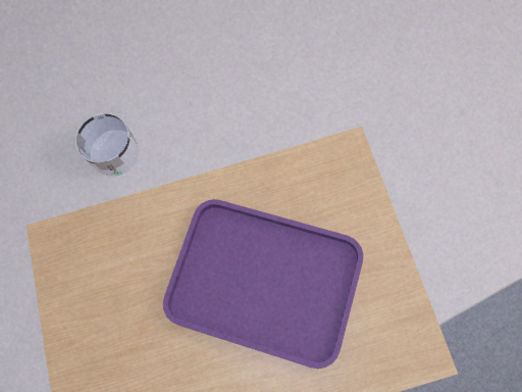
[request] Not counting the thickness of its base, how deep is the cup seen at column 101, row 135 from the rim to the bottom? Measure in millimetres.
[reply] 52
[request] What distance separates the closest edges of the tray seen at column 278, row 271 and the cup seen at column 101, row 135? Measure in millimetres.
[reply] 129
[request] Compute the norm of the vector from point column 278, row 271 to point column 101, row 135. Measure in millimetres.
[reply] 351
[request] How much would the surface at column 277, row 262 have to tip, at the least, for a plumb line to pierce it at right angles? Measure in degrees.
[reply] 0
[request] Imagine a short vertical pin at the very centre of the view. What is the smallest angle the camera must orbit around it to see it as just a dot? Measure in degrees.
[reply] 19
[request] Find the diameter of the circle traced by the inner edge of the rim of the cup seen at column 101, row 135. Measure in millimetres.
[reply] 76
